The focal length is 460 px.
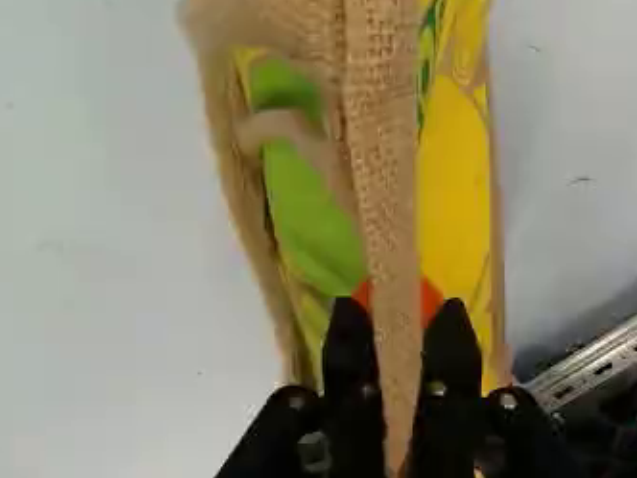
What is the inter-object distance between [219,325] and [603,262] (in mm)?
469

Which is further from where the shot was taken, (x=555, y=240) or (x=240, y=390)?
(x=240, y=390)

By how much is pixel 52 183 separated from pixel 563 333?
24.14 inches

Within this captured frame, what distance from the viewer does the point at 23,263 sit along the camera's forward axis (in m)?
0.574

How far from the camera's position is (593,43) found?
0.427m

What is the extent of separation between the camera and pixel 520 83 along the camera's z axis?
45.0 centimetres

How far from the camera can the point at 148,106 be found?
0.497 metres

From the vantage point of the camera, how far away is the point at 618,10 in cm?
41.3

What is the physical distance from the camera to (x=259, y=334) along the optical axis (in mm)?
584

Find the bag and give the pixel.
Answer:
(377, 95)

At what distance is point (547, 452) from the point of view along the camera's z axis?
0.349 feet

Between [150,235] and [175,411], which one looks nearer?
[150,235]

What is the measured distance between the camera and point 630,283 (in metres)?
0.517

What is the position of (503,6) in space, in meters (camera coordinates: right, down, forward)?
(0.186, -0.235, 0.426)

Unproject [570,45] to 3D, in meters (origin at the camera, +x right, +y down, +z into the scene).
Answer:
(0.262, -0.202, 0.431)

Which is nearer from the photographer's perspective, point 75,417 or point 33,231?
point 33,231

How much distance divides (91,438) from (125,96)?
0.438 meters

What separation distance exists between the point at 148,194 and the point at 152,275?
3.75 inches
